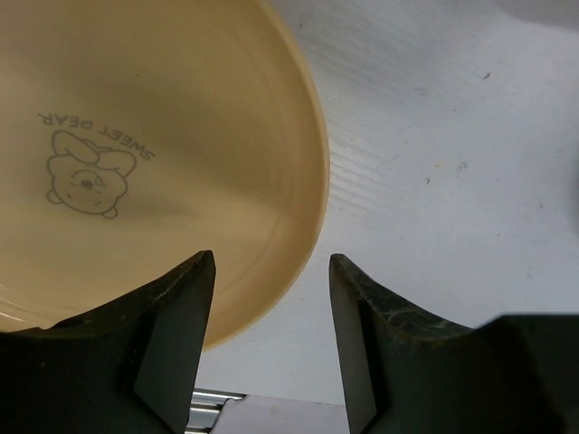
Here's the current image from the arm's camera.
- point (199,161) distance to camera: 6.3 in
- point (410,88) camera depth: 6.3 in
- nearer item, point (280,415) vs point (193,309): Point (193,309)
